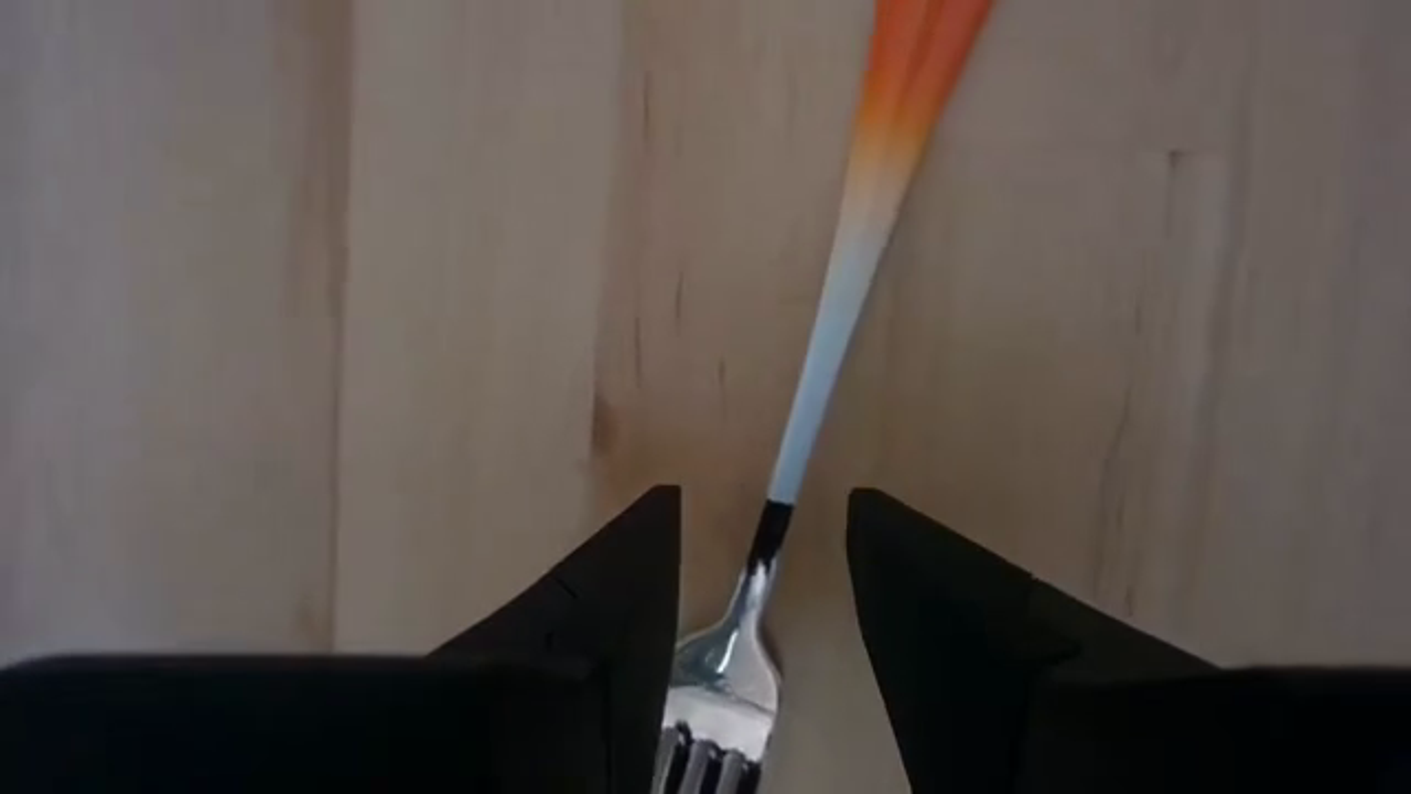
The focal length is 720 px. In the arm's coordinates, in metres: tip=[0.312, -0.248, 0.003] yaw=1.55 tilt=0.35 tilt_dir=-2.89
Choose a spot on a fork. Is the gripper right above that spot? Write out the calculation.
Fork: at (722, 693)
Where the gripper would land: (776, 516)
Offset right in the image ~ -0.009 m
Offset up in the image ~ -0.030 m
Image right, in the arm's axes = (cos(yaw), sin(yaw)) = (cos(1.55), sin(1.55)) = (0.021, 1.000)
Image up, in the arm's axes = (-sin(yaw), cos(yaw)) = (-1.000, 0.021)
Move = offset right * image right + offset up * image up = -0.009 * (0.021, 1.000) + (-0.030) * (-1.000, 0.021) = (0.030, -0.010) m
Goal = tip + move = (0.312, -0.248) + (0.030, -0.010) = (0.342, -0.258) m
Length of the move = sqrt(0.030**2 + (-0.010)**2) = 0.032 m
Lined up (within 0.02 m)? 0.032 >= 0.02, so no
